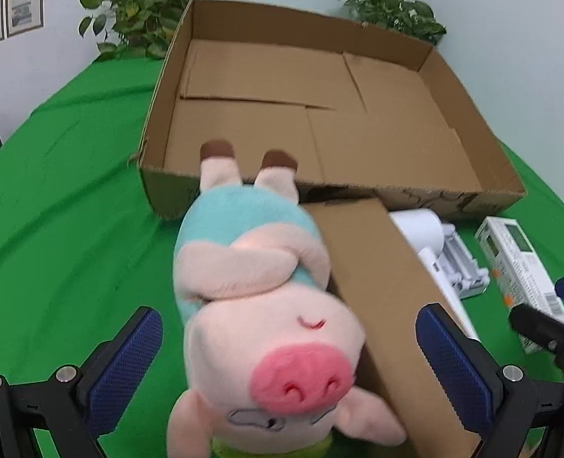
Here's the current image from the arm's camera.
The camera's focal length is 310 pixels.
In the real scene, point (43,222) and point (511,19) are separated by 123.8 centimetres, point to point.
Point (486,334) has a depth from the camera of 26.4 centimetres.
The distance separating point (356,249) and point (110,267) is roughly 22.2 centimetres.
